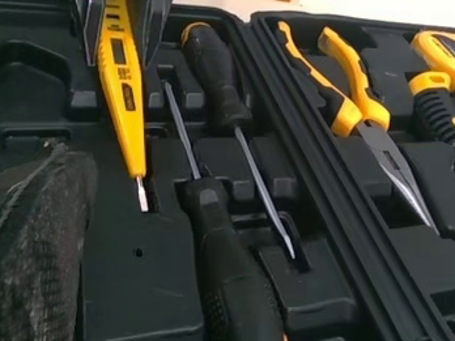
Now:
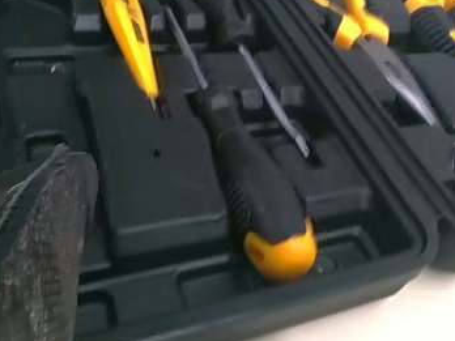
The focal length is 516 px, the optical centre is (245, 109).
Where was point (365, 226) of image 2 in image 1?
[348, 338]
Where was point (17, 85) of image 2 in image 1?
[7, 165]
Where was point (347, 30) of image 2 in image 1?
[347, 114]
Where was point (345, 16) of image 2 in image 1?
[347, 98]
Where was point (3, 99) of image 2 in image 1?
out of view
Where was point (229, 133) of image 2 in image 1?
[215, 234]
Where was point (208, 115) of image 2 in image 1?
[196, 210]
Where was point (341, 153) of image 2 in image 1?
[329, 257]
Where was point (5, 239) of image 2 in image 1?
on the gripper
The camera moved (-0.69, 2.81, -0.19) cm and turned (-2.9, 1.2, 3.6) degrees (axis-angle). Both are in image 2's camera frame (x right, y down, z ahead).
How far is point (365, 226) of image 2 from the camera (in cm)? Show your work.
Match in image 1: (348, 338)
Lens distortion: small
Corrected for the turn = (348, 338) rotated by (2.9, -1.2, -3.6) degrees = (348, 300)
Parallax in y = 300 - 226 = 74 px
Pixels from centre = 300 - 109 = 191 px
Depth = (focal length × move down - pixels from centre × move ahead) / parallax = (516 × 2.81 - 191 × (-0.19)) / 74 = (1449.96 - (-36.29)) / 74 = 1486.25 / 74 = 20.1 cm
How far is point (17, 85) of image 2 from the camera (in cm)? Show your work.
Match in image 1: (7, 165)
Lens distortion: small
Corrected for the turn = (7, 165) rotated by (2.9, -1.2, -3.6) degrees = (-2, 154)
Parallax in y = 154 - 85 = 69 px
Pixels from centre = 154 - 109 = 45 px
Depth = (focal length × move down - pixels from centre × move ahead) / parallax = (516 × 2.81 - 45 × (-0.19)) / 69 = (1449.96 - (-8.55)) / 69 = 1458.51 / 69 = 21.1 cm
